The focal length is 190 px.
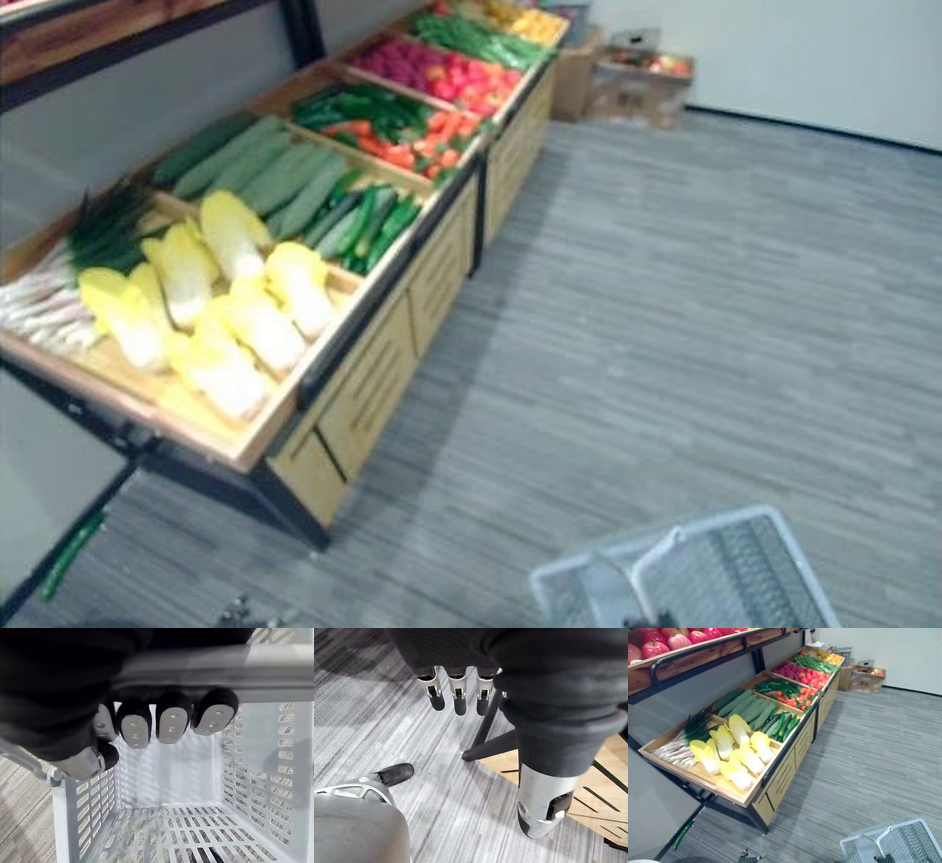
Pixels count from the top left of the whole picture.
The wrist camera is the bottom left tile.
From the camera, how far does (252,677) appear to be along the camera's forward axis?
0.243 feet

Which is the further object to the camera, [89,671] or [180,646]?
[180,646]

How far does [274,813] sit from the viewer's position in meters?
0.241

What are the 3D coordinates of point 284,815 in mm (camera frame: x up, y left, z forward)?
(-80, -144, 226)

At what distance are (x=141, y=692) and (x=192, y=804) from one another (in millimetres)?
329

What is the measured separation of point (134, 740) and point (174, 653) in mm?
43

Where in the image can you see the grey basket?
(311,780)

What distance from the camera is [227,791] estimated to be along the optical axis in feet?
1.164

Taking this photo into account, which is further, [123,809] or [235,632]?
[123,809]

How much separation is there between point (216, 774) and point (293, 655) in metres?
0.332

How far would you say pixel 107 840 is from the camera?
256 millimetres

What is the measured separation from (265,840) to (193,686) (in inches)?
10.08

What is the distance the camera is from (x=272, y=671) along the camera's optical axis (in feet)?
0.237

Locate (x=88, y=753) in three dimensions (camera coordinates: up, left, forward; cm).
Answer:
(-0.3, 3.0, 8.0)

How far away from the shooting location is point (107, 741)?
100 mm

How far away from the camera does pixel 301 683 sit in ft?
0.251

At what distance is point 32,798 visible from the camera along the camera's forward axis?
773 mm

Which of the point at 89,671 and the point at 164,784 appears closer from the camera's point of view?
the point at 89,671
